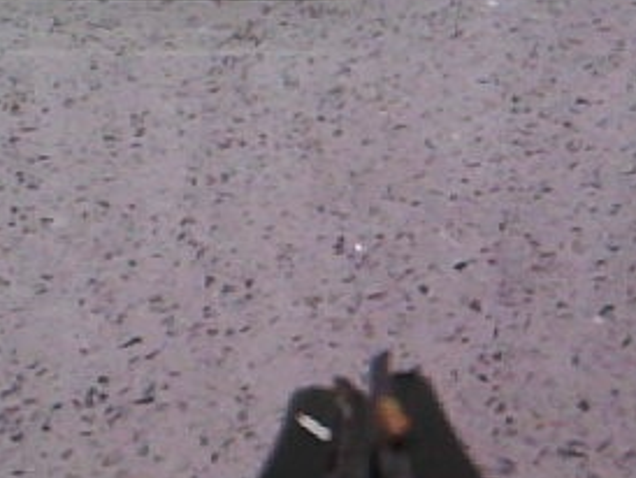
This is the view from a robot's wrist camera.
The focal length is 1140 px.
distance from camera to the spot at (351, 170):
24.1 cm
distance from camera to the spot at (12, 140):
25.2 cm
distance from camera to the spot at (588, 244):
22.0 cm
